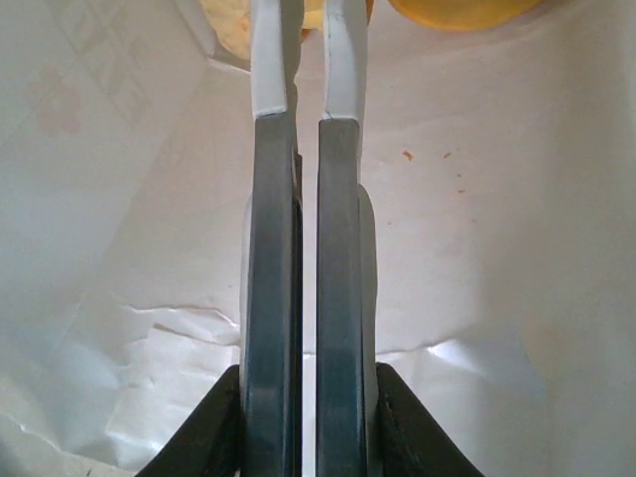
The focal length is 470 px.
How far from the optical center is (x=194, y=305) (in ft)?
0.953

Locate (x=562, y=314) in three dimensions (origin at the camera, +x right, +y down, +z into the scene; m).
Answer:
(0.116, 0.036, 0.227)

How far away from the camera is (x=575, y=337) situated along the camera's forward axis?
223 millimetres

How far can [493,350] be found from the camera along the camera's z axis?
0.772 ft

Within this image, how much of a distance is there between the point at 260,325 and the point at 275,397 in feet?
0.039

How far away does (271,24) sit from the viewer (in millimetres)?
94

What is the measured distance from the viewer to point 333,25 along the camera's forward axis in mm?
95

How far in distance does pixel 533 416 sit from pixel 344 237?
0.640 ft

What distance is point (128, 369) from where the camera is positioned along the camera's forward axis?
0.305 metres

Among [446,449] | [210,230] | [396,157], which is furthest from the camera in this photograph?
[210,230]

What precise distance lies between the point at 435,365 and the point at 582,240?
0.305 feet

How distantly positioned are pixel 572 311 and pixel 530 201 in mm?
56

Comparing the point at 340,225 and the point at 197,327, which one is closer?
the point at 340,225

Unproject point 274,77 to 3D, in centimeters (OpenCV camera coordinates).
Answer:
(-0.9, -3.2, 9.2)

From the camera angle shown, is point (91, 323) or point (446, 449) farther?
point (91, 323)

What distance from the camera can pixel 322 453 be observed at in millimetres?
66

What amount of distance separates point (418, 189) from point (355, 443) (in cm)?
20.0

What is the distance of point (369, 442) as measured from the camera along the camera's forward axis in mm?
72

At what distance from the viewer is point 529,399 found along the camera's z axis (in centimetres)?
22.9

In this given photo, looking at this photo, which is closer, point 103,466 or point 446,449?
point 446,449

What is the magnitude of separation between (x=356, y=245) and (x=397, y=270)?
17.7 cm

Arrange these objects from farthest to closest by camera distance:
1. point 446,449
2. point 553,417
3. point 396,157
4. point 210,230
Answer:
1. point 210,230
2. point 396,157
3. point 553,417
4. point 446,449

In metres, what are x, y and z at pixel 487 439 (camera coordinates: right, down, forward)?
(0.083, 0.098, 0.233)
